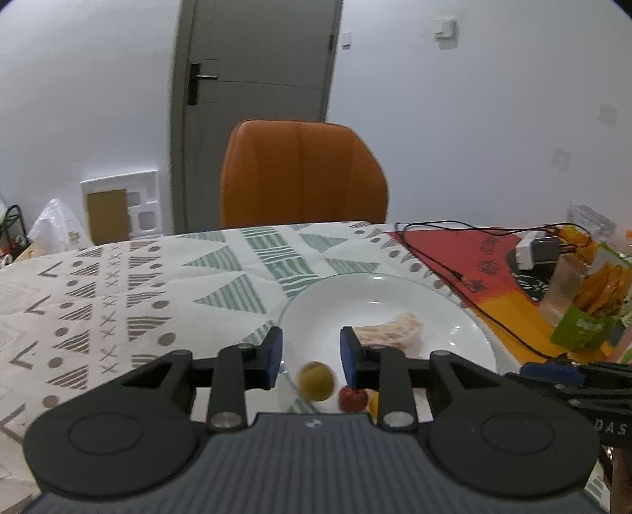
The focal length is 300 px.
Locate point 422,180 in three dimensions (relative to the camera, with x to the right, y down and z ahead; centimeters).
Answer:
(42.6, -32.3, 105.2)

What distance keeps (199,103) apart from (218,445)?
5.318 ft

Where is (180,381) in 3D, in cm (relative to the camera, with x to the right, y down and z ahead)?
(-3.9, 3.4, 7.5)

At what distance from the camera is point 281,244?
0.44 m

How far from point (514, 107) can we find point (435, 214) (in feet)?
1.67

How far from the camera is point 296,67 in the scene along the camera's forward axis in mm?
1387

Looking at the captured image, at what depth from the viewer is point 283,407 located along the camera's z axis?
0.702ft

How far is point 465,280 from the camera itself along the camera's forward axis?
435 mm

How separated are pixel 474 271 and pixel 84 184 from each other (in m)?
1.72

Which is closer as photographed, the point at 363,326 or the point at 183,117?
the point at 363,326

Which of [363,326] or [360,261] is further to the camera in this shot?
[360,261]

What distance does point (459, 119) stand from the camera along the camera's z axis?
830 millimetres

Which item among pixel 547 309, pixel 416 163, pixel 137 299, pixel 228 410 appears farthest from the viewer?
pixel 416 163

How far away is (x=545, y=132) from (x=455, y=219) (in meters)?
0.46

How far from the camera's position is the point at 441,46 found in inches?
30.92

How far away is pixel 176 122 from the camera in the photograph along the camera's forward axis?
128.9 cm

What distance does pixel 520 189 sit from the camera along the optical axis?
0.69m
